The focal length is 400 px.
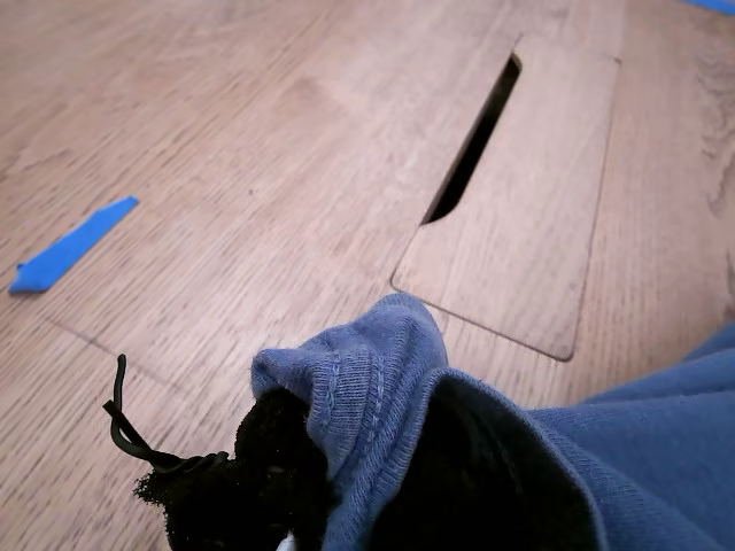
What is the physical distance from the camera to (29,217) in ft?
0.606

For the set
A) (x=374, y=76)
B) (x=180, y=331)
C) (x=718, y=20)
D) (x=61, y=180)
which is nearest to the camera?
(x=180, y=331)

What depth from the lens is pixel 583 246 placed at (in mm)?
194

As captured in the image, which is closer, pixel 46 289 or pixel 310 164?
pixel 46 289

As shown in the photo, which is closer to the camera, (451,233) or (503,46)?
(451,233)

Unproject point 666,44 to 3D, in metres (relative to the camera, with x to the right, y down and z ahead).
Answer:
(0.251, -0.191, 0.336)

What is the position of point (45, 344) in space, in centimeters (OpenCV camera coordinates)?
(-12.2, 2.8, 14.9)

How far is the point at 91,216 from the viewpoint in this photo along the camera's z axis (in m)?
0.188

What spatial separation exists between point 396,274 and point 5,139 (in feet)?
0.743

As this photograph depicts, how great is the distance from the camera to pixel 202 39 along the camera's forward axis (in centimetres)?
29.2

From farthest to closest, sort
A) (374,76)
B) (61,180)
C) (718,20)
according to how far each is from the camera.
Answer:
(718,20)
(374,76)
(61,180)

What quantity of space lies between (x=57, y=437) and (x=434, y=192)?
186 millimetres

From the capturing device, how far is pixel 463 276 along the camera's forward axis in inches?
7.06

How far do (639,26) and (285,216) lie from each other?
372mm

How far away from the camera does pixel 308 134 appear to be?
9.24 inches

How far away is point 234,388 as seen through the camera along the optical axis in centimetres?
14.4

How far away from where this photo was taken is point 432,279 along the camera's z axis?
0.582 ft

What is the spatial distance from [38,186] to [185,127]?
3.09 inches

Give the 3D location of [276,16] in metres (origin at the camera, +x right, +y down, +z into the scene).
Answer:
(-0.074, -0.202, 0.319)

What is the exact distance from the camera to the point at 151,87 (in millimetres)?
253

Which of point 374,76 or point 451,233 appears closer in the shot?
point 451,233

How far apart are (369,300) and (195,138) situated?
14.3 centimetres

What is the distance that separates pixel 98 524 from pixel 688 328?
226 millimetres
